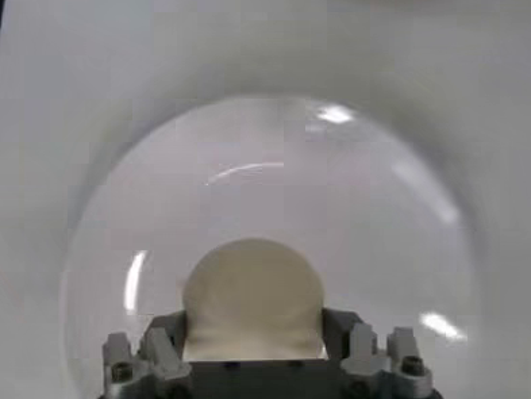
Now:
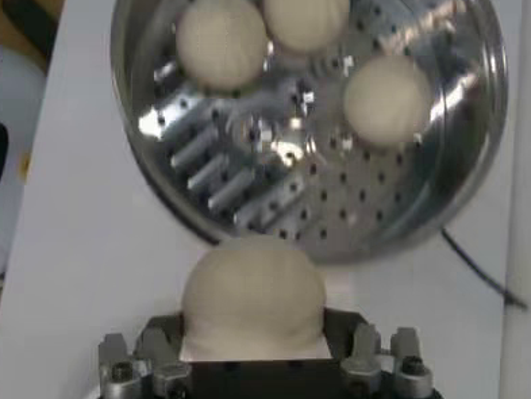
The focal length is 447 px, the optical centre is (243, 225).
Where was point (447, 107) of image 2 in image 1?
out of view
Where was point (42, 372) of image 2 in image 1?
[60, 137]
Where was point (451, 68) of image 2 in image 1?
out of view
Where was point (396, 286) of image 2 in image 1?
out of view
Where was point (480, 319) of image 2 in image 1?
out of view
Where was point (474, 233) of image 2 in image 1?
out of view
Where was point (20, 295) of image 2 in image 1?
[28, 29]
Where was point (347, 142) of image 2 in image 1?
out of view
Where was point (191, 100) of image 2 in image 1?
out of view
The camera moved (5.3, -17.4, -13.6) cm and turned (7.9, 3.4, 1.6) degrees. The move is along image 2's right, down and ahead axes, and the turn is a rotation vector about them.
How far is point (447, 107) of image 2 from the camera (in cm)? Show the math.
In image 1: out of view, so can't triangulate
Estimated depth ≈ 37.8 cm
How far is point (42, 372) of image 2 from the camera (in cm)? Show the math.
In image 1: (60, 137)
Lens distortion: small
With the camera's turn undone = (60, 137) rotated by (-7.9, -3.4, -1.6) degrees = (30, 204)
Parallax in y = 204 − 372 = -168 px
Pixels from centre = 204 − 225 = -21 px
Depth = (focal length × move down − pixels from centre × move ahead) / parallax = (447 × (-17.4) − (-21) × (-13.6)) / (-168) = (-7777.8 − 285.6) / (-168) = -8063.4 / (-168) = 48.0 cm
